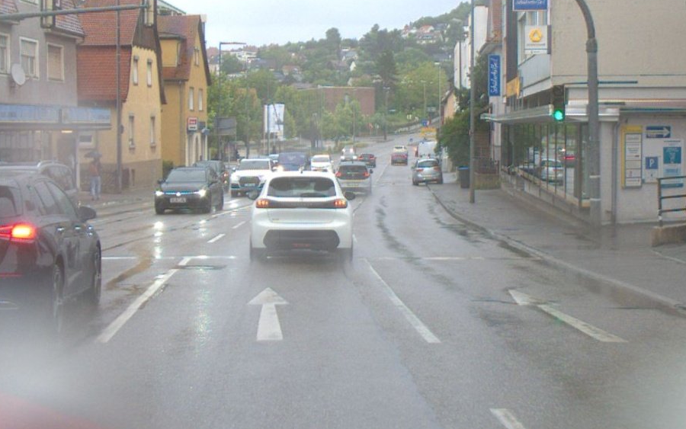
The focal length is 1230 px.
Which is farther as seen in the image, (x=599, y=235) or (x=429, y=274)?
(x=599, y=235)

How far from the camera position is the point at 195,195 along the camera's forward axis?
131 ft

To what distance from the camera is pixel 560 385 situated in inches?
348

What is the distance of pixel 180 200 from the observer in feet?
131

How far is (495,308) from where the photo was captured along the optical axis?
1341 cm

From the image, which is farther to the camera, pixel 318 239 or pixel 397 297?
pixel 318 239

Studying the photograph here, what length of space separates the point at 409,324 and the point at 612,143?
18139 millimetres

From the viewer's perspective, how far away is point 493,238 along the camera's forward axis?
26.0 m

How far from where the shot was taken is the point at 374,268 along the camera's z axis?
1810cm

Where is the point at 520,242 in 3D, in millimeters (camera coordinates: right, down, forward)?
(3542, 536, 24739)

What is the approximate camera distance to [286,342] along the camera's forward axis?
1076cm

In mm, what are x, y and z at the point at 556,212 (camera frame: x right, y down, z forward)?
(6082, -62, 35309)

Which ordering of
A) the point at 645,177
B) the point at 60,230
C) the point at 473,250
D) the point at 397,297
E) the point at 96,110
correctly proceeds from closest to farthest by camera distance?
the point at 60,230 → the point at 397,297 → the point at 473,250 → the point at 645,177 → the point at 96,110

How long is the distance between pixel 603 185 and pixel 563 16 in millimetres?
8814

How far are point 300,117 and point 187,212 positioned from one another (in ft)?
71.5

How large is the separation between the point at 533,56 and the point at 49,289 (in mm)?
35949

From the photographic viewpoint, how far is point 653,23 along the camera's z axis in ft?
118

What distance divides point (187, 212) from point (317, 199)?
21.5 meters

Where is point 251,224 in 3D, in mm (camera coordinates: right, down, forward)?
(-1451, 149, 19343)

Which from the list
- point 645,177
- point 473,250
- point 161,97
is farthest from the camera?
point 161,97

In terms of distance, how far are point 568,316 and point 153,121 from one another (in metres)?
58.9

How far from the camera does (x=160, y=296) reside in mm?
14316
